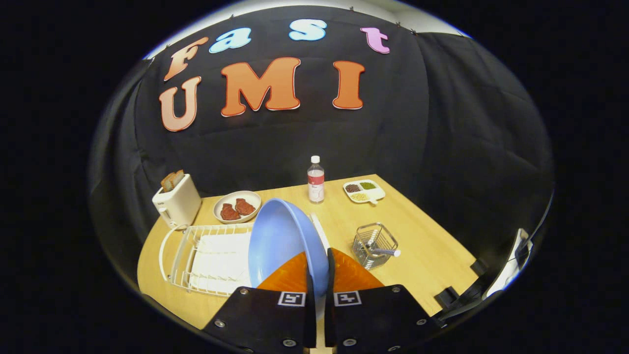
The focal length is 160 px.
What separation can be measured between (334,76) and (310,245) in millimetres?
739

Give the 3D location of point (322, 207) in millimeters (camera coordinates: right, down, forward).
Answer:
(13, 97, 556)

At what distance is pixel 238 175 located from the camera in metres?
0.678

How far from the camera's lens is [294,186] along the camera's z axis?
2.327ft

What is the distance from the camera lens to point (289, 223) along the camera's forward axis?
8.33 inches

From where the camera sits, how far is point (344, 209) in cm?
54.2

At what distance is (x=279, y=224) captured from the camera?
222 millimetres

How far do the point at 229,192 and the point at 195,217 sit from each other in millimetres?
265

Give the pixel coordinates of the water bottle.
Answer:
[315, 183]

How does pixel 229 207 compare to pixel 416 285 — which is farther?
pixel 229 207

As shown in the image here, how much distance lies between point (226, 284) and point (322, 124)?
28.74 inches

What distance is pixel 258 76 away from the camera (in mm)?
481

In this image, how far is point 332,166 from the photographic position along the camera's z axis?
771 millimetres

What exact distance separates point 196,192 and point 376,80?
996 millimetres

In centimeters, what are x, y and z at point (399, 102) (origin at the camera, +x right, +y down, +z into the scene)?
(42.5, -48.9, 66.0)

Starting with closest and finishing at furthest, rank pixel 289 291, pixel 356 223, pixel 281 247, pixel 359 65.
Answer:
pixel 289 291 < pixel 281 247 < pixel 356 223 < pixel 359 65

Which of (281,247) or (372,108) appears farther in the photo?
(372,108)

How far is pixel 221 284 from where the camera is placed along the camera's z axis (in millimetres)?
246
